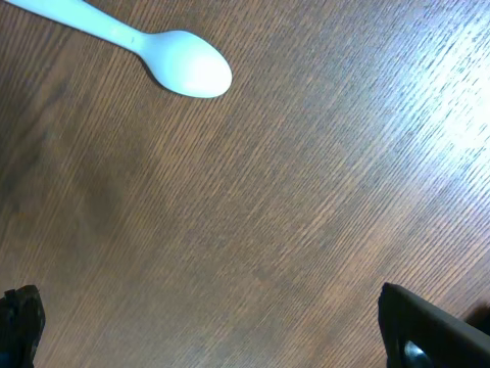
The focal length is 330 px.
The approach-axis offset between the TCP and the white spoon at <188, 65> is 12.8 cm.
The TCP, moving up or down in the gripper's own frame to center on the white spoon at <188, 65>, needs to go 5.3 cm up.
